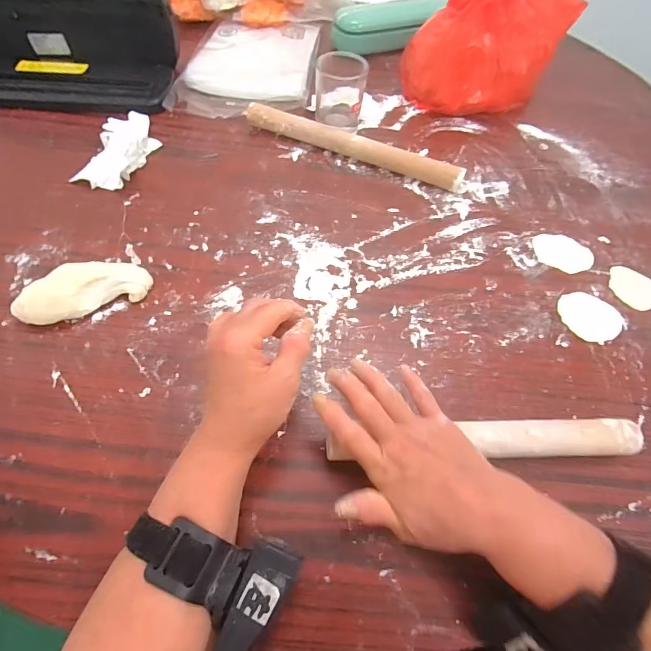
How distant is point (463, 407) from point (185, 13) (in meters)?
0.791

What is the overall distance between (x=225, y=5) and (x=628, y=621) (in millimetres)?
920

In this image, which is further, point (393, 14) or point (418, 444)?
point (393, 14)

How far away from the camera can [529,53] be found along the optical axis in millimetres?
540

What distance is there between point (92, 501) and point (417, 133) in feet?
1.916

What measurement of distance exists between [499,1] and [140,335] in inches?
23.93

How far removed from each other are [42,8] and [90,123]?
19.4cm

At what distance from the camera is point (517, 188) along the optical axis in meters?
0.515

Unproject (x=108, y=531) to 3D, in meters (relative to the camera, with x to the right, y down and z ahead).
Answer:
(-0.157, 0.149, 0.277)

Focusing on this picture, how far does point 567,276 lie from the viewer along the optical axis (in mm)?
436

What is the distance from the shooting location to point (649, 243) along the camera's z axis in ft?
1.587

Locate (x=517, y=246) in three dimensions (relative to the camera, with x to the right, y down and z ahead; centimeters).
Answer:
(22.4, -9.2, 45.9)

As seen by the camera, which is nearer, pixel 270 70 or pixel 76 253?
pixel 76 253

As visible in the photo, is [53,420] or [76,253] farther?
[76,253]

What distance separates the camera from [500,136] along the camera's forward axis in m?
0.585

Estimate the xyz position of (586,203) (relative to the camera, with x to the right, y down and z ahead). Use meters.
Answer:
(0.336, -0.157, 0.509)

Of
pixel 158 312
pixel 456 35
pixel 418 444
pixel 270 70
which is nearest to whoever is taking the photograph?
pixel 418 444

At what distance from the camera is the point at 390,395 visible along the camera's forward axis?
0.987 feet

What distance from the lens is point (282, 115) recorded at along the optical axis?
0.522 metres

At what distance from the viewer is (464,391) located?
0.354m

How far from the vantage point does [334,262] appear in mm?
424

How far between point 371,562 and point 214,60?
0.700 m

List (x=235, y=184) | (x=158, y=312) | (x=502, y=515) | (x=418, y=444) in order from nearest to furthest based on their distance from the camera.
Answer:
(x=502, y=515)
(x=418, y=444)
(x=158, y=312)
(x=235, y=184)
